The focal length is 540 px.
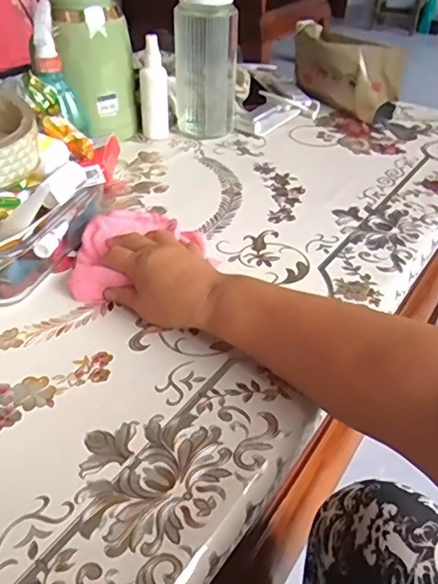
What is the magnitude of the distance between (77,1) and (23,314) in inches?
18.25

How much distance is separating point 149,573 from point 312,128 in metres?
0.733

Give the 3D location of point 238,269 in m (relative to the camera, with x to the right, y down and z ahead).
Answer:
(0.020, -0.023, 0.547)

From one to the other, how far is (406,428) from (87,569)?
0.690 feet

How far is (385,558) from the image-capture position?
0.358 metres

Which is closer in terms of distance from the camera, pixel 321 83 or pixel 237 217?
pixel 237 217

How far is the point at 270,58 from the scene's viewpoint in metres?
2.015

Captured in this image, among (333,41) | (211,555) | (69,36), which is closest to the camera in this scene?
(211,555)

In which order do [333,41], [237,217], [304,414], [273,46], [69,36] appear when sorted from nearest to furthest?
[304,414] → [237,217] → [69,36] → [333,41] → [273,46]

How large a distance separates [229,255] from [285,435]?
23.9 centimetres

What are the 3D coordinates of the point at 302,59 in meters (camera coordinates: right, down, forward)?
(0.148, -0.412, 0.972)

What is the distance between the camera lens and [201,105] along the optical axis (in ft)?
2.676

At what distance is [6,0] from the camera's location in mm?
1125

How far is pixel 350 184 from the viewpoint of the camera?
698mm

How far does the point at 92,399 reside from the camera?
0.409 m

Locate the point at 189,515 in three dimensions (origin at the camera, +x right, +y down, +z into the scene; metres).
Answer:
(-0.018, 0.141, 0.332)

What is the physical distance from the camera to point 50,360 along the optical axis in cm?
43.9

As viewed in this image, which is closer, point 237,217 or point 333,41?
point 237,217

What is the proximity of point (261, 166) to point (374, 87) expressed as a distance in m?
0.272

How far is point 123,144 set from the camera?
0.794 meters

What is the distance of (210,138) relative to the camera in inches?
31.91

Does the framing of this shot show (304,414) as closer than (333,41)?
Yes

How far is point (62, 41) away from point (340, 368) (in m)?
0.590
